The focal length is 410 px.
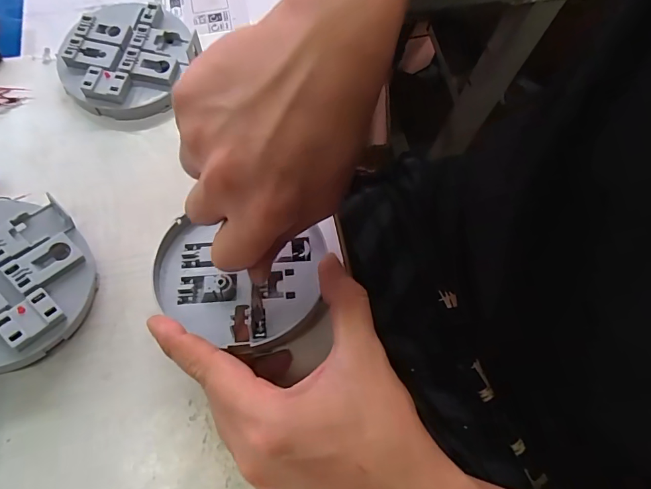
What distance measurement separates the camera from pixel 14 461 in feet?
0.75

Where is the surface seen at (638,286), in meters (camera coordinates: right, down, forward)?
(0.256, 0.034, 0.347)

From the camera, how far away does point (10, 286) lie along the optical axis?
23.0 cm

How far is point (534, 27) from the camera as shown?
1.628 feet

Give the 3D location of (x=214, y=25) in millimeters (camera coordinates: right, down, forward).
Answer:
(-96, -188, 342)

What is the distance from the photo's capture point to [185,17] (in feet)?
1.13

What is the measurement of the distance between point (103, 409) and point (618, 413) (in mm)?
373

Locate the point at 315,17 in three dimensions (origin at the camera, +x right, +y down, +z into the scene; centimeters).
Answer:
(-0.4, -9.8, 17.4)

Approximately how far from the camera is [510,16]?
0.51 meters

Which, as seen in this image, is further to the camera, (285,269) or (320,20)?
(285,269)

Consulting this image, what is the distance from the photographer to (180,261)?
0.26m

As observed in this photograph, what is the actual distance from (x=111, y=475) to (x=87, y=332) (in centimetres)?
8.4

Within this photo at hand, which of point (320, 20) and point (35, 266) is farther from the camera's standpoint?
point (35, 266)

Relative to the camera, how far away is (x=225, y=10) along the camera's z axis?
1.141 feet

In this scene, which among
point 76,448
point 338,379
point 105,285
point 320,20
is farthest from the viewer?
point 105,285

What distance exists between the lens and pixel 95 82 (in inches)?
11.39

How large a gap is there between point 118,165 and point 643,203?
42.1cm

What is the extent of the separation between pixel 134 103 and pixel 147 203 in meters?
0.08

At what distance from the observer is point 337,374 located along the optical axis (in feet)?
0.66

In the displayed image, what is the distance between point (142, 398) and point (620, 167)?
41.4 cm

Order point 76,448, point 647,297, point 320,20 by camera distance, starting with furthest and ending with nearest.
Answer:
point 647,297 → point 76,448 → point 320,20

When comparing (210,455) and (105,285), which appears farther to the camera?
(105,285)

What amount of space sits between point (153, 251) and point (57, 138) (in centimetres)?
12.3
